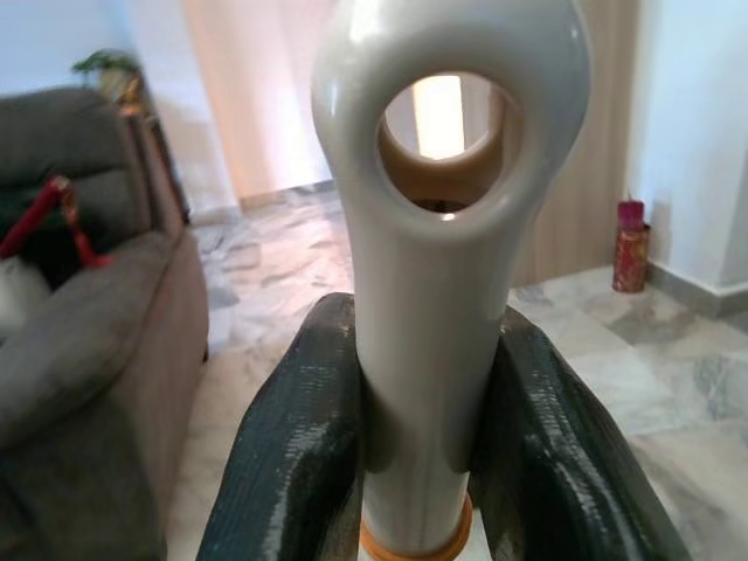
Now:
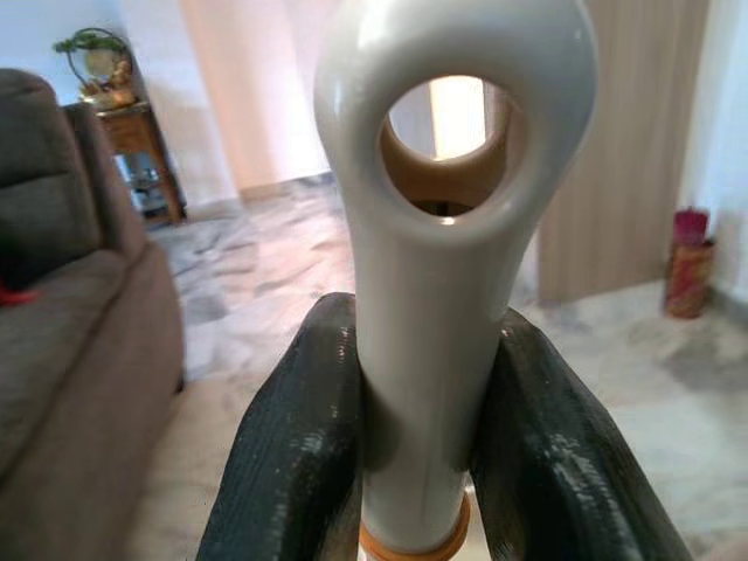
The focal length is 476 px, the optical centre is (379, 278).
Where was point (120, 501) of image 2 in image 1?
[179, 424]
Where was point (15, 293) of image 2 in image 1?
[94, 260]
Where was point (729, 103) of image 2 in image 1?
[655, 115]
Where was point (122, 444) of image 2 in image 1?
[178, 380]
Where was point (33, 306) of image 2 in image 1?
[111, 268]
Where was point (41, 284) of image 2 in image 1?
[113, 254]
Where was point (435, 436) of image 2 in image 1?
on the gripper
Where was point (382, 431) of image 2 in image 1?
on the gripper
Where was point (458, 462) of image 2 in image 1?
on the gripper
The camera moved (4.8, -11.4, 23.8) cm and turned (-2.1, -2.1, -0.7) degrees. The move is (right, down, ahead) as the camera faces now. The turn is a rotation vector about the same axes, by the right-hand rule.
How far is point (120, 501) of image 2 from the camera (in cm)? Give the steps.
Match in image 1: (179, 424)
Lens distortion: small
Corrected for the turn = (179, 424) rotated by (2.1, 2.1, 0.7) degrees = (200, 401)
Shift in y = 401 - 501 = -100 px
Pixels from centre = 401 - 278 = 123 px
Depth = (focal length · move down - pixels from centre · move ahead) / shift = (476 · (-11.4) - 123 · 23.8) / (-100) = (-5426.4 - 2927.4) / (-100) = -8353.8 / (-100) = 83.5 cm
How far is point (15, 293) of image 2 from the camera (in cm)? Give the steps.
Match in image 1: (94, 260)
Lens distortion: small
Corrected for the turn = (94, 260) rotated by (2.1, 2.1, 0.7) degrees = (117, 240)
Shift in x = 117 - 15 = 102 px
Pixels from centre = 117 - 379 = -262 px
Depth = (focal length · move right - pixels from centre · move ahead) / shift = (476 · 4.8 - (-262) · 23.8) / 102 = (2284.8 - (-6235.6)) / 102 = 8520.4 / 102 = 83.5 cm
